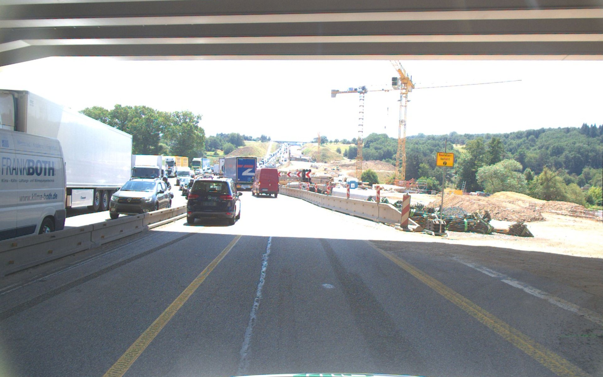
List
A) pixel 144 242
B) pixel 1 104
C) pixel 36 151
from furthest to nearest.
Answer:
pixel 1 104, pixel 144 242, pixel 36 151

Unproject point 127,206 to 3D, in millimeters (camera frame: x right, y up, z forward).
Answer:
(-6839, -754, 19412)

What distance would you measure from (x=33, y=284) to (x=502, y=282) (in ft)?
24.1

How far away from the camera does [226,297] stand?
688 centimetres

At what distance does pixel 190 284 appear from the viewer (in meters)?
7.60

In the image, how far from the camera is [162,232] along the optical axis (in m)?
15.4

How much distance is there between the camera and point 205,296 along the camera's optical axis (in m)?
6.95

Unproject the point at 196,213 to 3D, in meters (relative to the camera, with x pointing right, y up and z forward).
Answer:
(-3.80, -0.92, 17.58)

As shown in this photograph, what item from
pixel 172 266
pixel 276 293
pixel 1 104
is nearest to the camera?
pixel 276 293

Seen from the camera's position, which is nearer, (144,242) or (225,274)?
(225,274)

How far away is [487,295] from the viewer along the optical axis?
7.35 meters

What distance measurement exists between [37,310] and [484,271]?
7.30 meters

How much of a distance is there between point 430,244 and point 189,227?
841 centimetres

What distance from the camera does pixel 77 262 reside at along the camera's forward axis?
31.1 ft

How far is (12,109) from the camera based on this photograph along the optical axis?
15276 millimetres

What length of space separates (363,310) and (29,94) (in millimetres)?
14082

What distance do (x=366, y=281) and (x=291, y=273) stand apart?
141 cm

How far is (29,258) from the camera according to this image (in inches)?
344

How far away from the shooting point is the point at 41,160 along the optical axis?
35.6 ft

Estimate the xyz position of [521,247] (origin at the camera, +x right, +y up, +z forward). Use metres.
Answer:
(6.07, -1.67, 14.32)

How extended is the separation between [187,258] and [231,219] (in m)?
7.71

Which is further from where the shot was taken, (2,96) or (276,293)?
(2,96)

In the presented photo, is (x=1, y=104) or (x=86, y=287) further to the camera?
(x=1, y=104)
